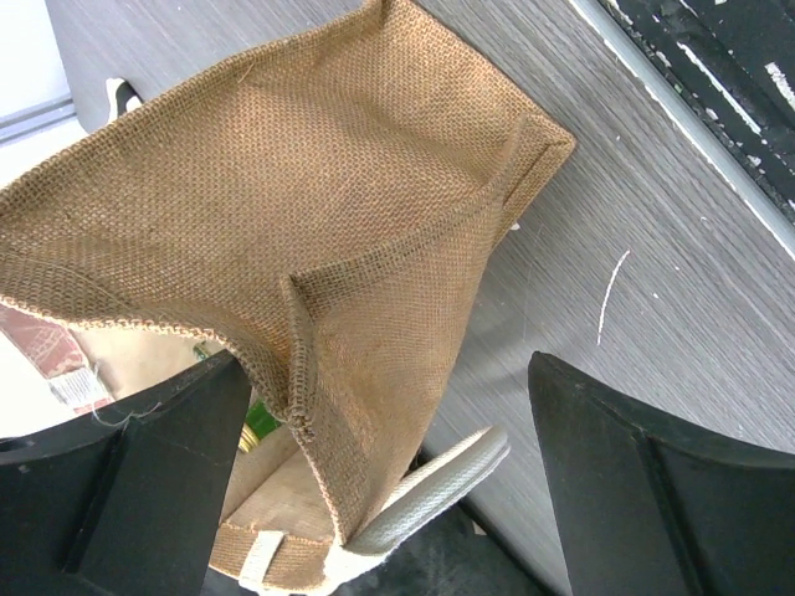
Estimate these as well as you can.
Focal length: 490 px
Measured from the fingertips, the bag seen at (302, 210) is 8.7 centimeters away.
